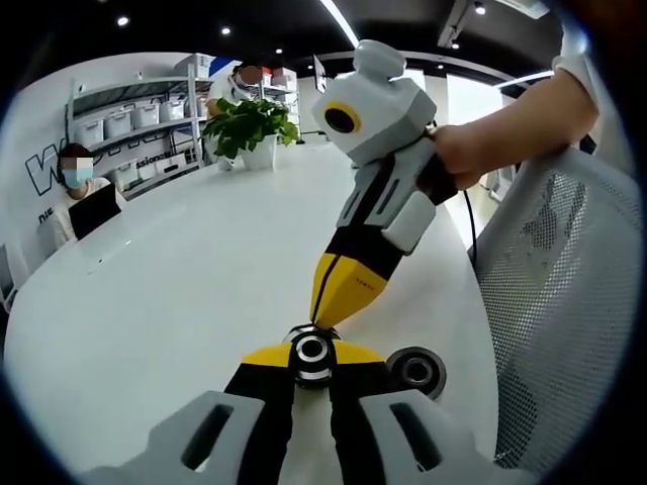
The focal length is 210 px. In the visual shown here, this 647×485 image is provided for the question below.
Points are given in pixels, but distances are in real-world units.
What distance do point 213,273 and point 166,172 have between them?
95.13 inches

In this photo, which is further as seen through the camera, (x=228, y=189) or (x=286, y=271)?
(x=228, y=189)

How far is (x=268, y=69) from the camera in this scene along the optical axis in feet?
11.26

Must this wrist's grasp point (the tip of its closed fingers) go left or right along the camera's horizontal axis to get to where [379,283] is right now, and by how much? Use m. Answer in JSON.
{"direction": "right", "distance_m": 0.030}

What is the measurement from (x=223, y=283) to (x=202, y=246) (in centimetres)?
10.7

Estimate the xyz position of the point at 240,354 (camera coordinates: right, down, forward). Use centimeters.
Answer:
(-5.9, 8.2, 13.8)

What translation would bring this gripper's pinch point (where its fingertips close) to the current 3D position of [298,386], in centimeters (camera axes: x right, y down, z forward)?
(-1.7, 3.3, 0.1)

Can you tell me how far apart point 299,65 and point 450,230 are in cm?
594.5

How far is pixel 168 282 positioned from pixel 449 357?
0.29 meters

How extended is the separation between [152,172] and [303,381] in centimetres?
256.5

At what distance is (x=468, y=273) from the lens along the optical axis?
19.5cm

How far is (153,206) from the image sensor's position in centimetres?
51.1

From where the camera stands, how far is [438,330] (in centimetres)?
14.3

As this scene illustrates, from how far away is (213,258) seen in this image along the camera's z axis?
25.0 cm

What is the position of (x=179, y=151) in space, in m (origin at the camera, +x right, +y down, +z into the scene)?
(-1.841, -1.244, 2.176)

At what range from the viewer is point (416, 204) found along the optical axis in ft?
0.34

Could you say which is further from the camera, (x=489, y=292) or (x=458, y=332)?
(x=489, y=292)

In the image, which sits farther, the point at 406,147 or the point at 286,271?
the point at 286,271

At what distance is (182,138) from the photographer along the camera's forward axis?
2.16m

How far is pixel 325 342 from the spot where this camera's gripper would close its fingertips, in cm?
1.0

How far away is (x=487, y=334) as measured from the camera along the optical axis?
12.7cm

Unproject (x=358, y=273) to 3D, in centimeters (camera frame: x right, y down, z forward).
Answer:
(2.1, 1.5, 11.2)

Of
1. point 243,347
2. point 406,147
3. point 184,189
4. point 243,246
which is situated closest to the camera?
point 406,147

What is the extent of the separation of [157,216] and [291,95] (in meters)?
4.86

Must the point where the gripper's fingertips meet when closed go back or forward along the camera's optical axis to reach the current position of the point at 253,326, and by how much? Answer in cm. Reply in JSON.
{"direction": "forward", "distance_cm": 4.5}

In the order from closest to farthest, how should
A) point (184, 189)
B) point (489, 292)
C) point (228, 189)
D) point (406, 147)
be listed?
point (406, 147) < point (489, 292) < point (228, 189) < point (184, 189)

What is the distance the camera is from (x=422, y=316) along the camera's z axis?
158 mm
